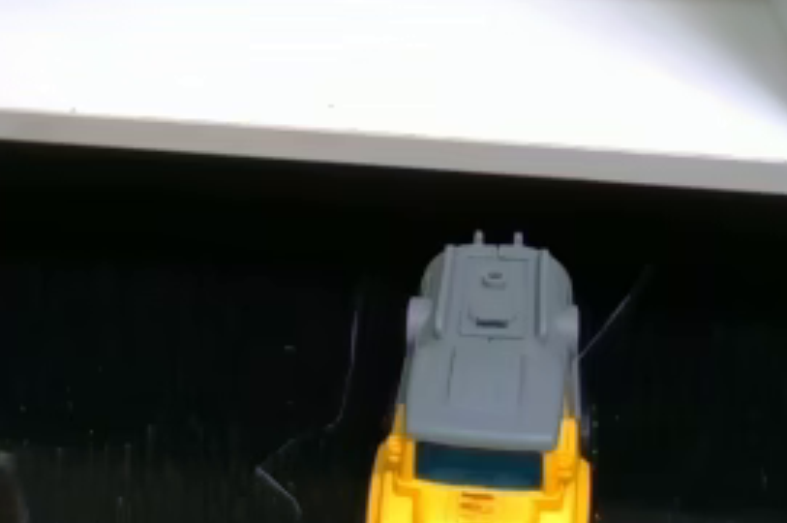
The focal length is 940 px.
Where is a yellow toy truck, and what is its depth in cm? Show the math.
Location: (477, 518)
Endpoints: (394, 428), (579, 443)
Size in the image = √((579 − 394)² + (443 − 428)²) = 186 px
True size ≈ 4.7 cm
Distance from the camera = focal length × true size ÷ size in the image = 940 × 4.7 ÷ 186 = 23.8 cm
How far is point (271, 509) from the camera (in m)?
0.292
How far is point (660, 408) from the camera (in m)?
0.327
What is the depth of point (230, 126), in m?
0.311
